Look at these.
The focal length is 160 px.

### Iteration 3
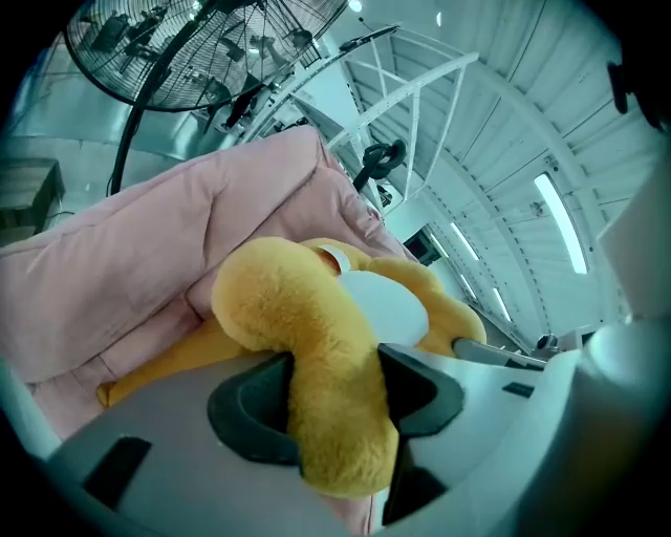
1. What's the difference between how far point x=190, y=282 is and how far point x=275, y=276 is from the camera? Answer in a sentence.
How much farther point x=190, y=282 is than point x=275, y=276 from the camera: 0.172 m.
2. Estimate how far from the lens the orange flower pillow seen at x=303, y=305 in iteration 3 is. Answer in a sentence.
By my estimate, the orange flower pillow seen at x=303, y=305 in iteration 3 is 0.083 m from the camera.

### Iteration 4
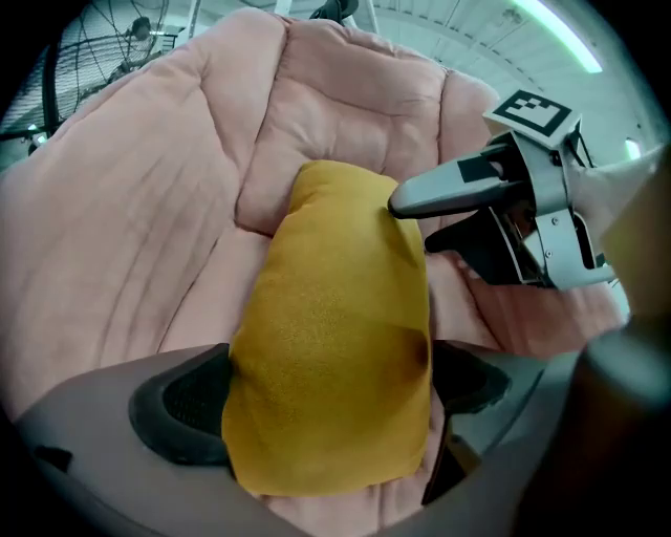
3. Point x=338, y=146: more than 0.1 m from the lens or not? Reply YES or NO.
YES
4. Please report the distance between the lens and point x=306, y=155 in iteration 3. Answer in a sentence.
From where the picture was taken, point x=306, y=155 in iteration 3 is about 0.344 m away.
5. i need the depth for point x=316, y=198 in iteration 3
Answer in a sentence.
In camera coordinates, point x=316, y=198 in iteration 3 has a depth of 0.371 m.
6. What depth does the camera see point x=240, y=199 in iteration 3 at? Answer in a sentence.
The scene depth at point x=240, y=199 in iteration 3 is 0.278 m.
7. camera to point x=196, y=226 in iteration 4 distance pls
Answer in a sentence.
Measured from the camera, point x=196, y=226 in iteration 4 is 0.104 m away.
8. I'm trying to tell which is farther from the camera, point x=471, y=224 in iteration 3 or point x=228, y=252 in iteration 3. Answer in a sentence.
From the camera's viewpoint, the farther of point x=471, y=224 in iteration 3 and point x=228, y=252 in iteration 3 is point x=471, y=224 in iteration 3.
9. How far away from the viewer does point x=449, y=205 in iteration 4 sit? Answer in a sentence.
The distance from the camera to point x=449, y=205 in iteration 4 is 0.091 m.
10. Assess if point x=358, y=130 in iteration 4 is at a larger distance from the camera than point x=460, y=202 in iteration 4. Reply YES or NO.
YES
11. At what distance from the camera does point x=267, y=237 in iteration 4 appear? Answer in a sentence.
The range from the camera to point x=267, y=237 in iteration 4 is 0.204 m.
